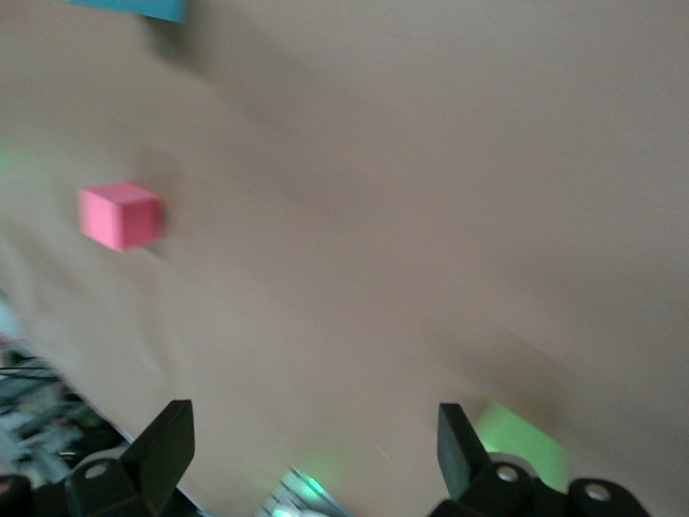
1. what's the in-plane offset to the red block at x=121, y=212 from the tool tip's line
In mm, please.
244 mm to the left and 77 mm up, roughly.
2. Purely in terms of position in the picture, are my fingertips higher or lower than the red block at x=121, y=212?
In the picture, the fingertips appear lower than the red block at x=121, y=212.
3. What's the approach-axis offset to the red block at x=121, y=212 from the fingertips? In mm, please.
Something like 321 mm.
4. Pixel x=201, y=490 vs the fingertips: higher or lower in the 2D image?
Pixel x=201, y=490 is lower in the 2D image.
